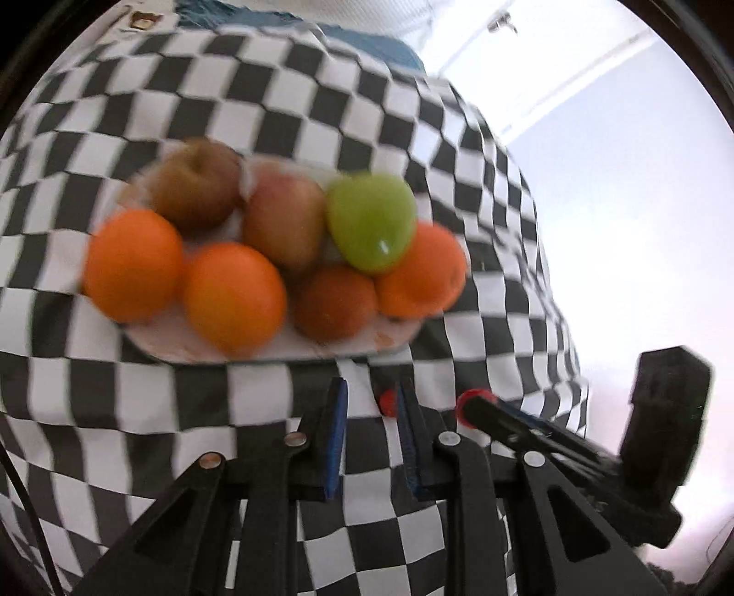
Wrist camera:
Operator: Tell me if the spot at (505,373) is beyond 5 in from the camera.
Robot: yes
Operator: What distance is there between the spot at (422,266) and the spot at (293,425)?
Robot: approximately 14.1 cm
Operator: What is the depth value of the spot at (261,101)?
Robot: approximately 17.6 cm
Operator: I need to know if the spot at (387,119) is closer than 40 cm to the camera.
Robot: yes
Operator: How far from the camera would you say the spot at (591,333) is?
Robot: approximately 135.6 cm
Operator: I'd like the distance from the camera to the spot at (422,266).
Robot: approximately 19.6 cm
